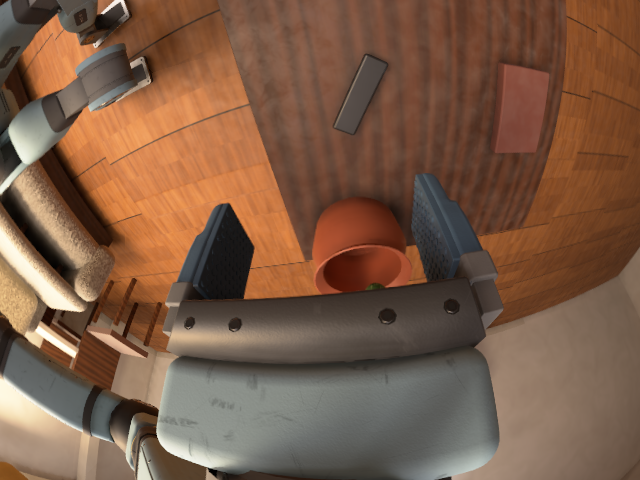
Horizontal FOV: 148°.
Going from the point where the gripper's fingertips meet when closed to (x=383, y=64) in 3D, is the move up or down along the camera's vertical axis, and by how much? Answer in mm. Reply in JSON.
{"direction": "up", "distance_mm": 308}

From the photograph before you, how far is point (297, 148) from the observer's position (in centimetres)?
50.9

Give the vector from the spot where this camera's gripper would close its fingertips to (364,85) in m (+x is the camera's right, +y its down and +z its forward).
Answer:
(0.081, -0.275, 0.266)

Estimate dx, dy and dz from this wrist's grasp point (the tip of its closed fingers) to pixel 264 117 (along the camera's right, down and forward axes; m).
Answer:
(-0.116, -0.236, 0.324)

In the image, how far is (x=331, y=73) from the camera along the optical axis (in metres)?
0.393

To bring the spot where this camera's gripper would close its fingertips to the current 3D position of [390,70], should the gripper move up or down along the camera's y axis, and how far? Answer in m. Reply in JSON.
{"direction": "up", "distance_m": 0.310}

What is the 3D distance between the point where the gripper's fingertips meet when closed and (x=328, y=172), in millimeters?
445

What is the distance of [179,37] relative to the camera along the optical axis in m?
0.571

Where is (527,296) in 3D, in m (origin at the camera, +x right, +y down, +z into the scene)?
(2.201, 0.599, 1.934)

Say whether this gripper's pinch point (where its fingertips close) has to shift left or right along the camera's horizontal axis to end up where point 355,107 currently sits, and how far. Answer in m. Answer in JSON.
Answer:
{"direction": "right", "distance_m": 0.066}

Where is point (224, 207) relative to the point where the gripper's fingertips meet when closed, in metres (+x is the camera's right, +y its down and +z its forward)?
(-0.052, -0.003, -0.009)

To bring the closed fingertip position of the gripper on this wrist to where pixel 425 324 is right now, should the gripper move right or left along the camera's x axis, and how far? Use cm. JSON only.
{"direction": "right", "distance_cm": 2.4}

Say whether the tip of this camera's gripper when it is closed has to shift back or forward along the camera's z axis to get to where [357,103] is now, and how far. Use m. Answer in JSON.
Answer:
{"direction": "forward", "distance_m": 0.293}

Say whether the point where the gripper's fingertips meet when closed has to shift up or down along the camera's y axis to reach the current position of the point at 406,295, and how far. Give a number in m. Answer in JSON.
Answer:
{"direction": "down", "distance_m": 0.029}

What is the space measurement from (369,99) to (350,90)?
0.041 meters

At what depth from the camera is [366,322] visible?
0.061 m

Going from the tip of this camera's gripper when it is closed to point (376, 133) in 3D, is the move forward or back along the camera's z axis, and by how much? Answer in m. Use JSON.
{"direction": "forward", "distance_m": 0.352}

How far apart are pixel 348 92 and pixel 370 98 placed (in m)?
0.044

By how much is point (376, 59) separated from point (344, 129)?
0.158 metres

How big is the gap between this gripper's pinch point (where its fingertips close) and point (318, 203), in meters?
0.492
